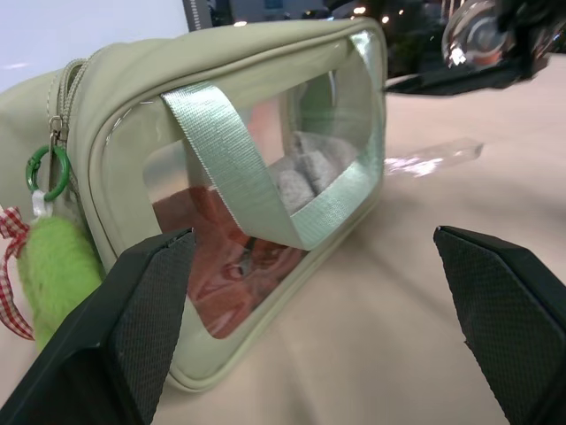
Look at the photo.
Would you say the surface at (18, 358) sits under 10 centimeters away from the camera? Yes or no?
no
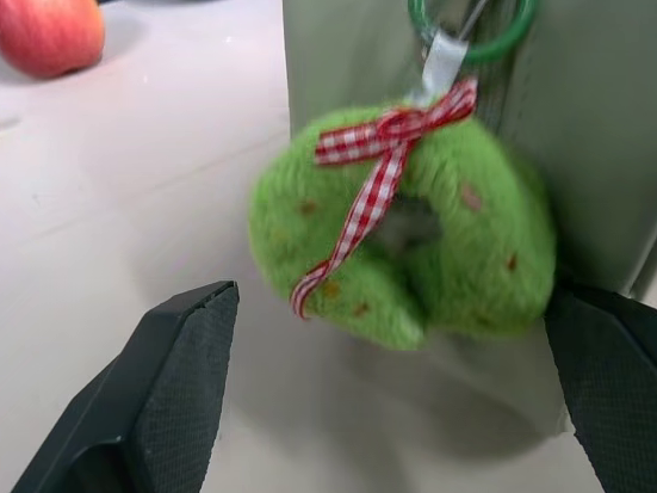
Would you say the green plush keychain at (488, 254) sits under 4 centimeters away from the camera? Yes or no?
no
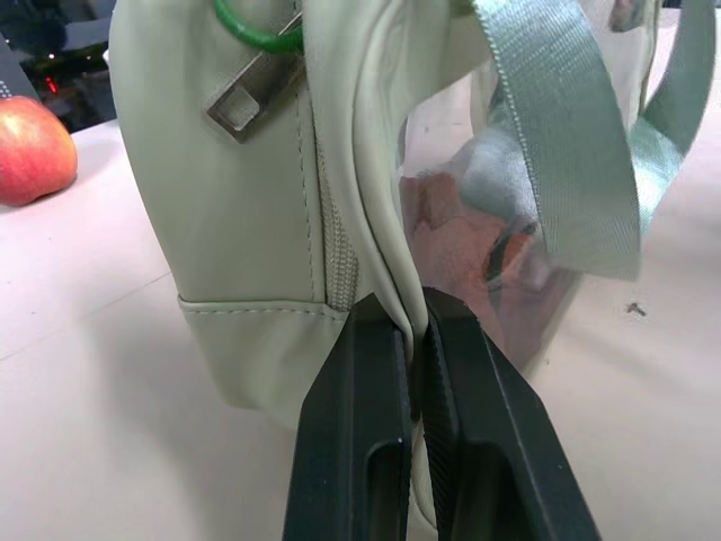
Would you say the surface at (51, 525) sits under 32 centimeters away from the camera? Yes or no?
yes
